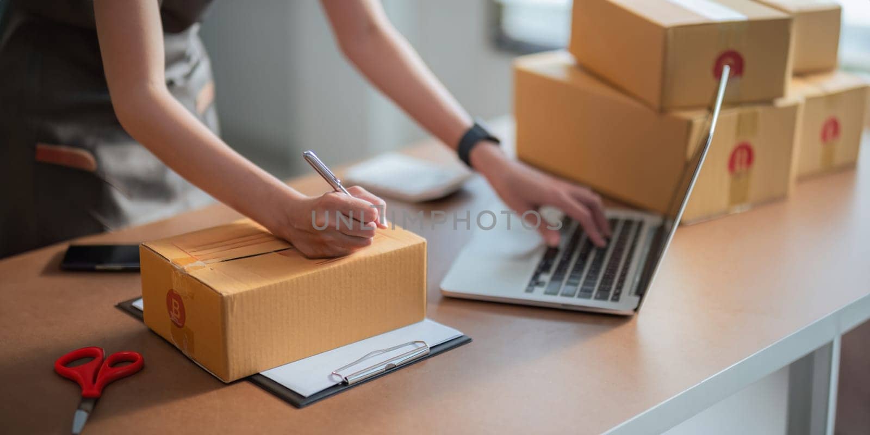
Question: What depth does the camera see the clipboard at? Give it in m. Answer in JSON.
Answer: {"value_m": 1.07}

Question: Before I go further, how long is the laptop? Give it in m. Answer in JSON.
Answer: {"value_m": 0.30}

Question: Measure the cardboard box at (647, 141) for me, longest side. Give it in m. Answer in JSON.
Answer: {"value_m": 0.33}

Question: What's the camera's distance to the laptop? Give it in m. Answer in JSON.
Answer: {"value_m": 1.32}

